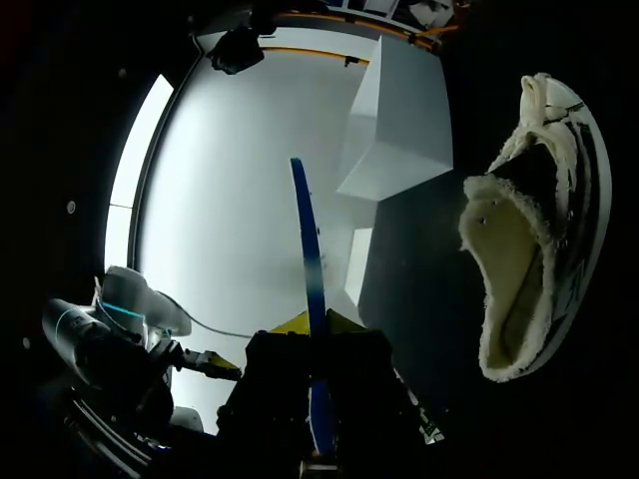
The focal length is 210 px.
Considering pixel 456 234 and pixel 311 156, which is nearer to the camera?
pixel 456 234

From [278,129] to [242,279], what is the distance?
1174 millimetres

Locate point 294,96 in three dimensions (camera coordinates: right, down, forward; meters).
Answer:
(-0.220, -1.144, 1.432)

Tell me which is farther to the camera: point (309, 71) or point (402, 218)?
point (309, 71)

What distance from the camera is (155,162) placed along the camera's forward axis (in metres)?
1.384

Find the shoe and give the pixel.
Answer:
[503,269]

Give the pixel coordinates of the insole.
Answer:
[305,229]

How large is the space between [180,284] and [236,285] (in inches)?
20.26

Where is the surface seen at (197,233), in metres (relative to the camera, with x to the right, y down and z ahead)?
(-0.950, -0.032, 1.426)

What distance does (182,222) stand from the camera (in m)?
1.411

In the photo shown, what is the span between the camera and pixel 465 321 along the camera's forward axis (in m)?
0.203

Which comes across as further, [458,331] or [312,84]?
[312,84]

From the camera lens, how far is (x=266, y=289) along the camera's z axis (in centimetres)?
148.6

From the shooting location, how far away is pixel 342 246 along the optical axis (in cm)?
154.9

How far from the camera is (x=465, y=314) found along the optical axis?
0.207 meters

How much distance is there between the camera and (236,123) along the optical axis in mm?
1430

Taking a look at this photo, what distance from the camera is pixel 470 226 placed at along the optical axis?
0.125 metres

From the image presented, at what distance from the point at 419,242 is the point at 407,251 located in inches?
1.86

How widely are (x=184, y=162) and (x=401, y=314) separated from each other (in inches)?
71.90
